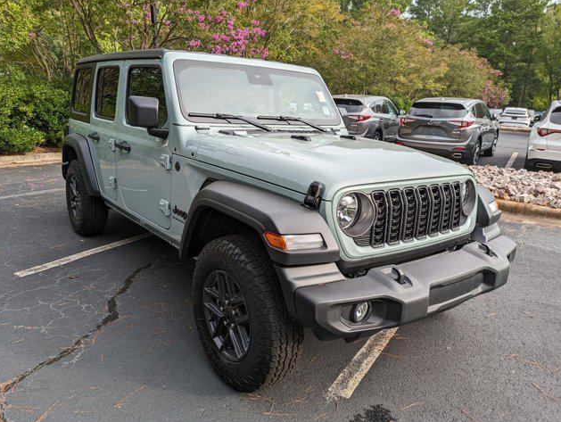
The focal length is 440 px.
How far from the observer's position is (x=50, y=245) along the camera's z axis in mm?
4627

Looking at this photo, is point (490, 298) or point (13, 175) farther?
point (13, 175)

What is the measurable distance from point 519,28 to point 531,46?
8.07ft

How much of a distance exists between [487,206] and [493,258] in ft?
1.49

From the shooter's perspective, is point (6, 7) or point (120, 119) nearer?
point (120, 119)

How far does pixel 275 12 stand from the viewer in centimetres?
1634

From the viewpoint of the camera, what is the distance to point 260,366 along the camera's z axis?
2.25 meters

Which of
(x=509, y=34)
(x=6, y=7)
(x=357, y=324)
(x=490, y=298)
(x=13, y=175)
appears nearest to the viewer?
(x=357, y=324)

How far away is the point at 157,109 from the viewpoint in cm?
300

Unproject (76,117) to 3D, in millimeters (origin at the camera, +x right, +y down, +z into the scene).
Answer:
(-2336, -1071, 5007)

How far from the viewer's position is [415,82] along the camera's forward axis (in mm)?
19076

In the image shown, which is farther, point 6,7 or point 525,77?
point 525,77

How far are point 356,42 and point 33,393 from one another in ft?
59.3

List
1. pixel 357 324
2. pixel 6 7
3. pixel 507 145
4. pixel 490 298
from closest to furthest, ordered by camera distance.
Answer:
pixel 357 324
pixel 490 298
pixel 6 7
pixel 507 145

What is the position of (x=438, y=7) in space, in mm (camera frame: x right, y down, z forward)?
(19486, -25097, 53853)

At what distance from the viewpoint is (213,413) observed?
231cm

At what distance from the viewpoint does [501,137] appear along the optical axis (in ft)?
67.3

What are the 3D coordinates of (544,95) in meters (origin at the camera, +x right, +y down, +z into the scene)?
(31.34, -13.66, 51.73)

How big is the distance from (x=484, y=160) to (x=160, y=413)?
12299 mm

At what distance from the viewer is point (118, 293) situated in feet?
11.9

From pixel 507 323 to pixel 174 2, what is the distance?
35.1 feet

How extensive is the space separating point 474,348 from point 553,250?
2.88 m

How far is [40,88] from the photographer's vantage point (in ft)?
33.5
